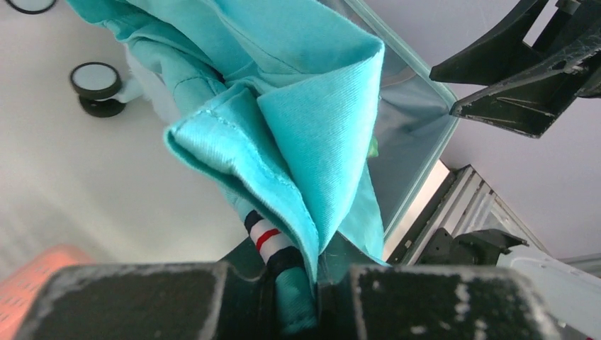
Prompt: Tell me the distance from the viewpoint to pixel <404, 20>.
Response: Around 24.3 in.

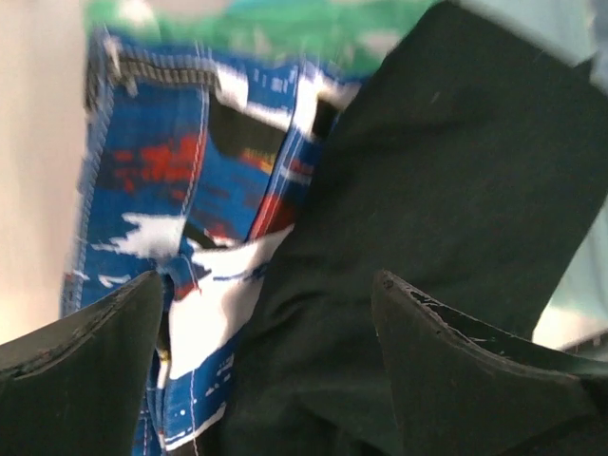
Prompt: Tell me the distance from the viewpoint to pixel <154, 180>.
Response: Around 6.2 in.

